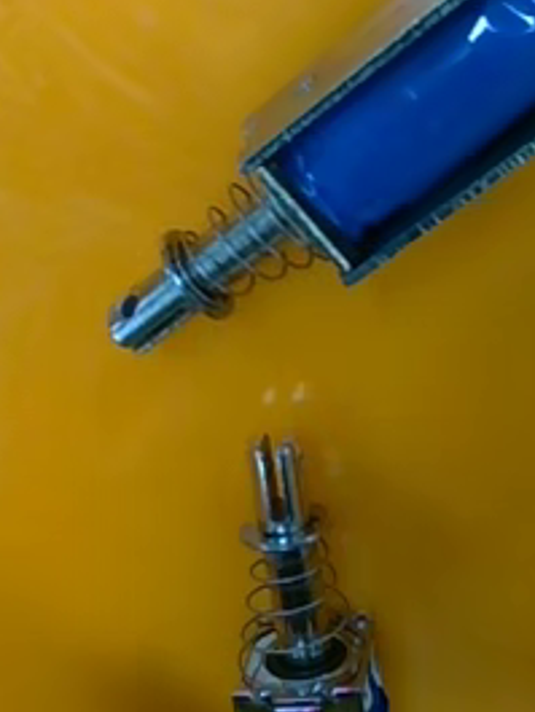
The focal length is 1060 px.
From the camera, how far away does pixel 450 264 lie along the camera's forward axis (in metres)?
0.105

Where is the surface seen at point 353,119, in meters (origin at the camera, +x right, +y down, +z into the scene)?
(0.007, -0.020, 0.088)

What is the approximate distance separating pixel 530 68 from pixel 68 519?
69mm

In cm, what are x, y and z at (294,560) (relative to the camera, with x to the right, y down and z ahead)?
(0.3, 2.0, 10.9)

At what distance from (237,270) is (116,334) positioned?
0.54 inches

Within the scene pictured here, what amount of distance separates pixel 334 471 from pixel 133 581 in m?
0.026

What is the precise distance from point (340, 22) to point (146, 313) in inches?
1.30

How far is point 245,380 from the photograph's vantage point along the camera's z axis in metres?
0.111

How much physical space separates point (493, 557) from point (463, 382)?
20mm

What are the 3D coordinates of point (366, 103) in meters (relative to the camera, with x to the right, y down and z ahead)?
(0.008, -0.021, 0.087)

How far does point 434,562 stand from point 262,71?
55mm

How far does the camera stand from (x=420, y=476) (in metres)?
0.113

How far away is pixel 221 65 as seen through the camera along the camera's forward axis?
0.329 feet

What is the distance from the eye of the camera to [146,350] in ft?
0.343

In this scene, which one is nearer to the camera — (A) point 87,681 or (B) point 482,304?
(B) point 482,304

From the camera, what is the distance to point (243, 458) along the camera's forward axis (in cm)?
11.4

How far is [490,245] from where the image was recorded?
0.104 metres

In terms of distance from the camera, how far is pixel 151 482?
11.6 centimetres

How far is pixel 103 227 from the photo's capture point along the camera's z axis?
0.351 feet
